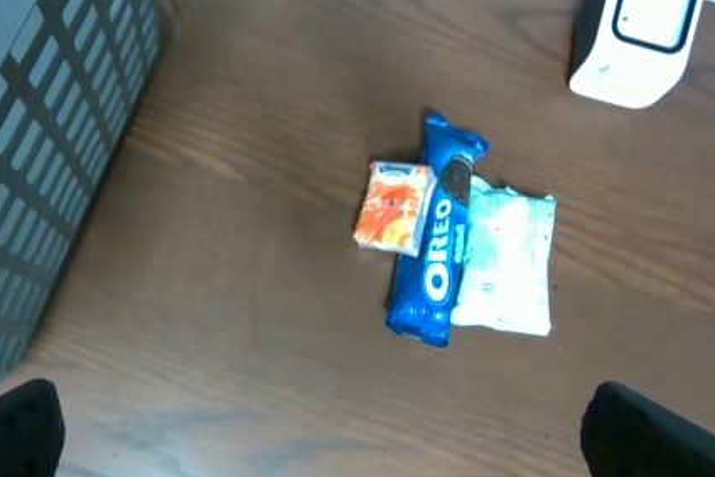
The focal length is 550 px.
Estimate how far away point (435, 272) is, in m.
0.44
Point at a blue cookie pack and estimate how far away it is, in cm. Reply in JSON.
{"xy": [429, 273], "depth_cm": 43.8}
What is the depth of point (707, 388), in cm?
47.3
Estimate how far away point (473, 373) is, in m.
0.46
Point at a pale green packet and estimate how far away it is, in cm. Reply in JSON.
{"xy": [511, 218], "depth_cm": 45.3}
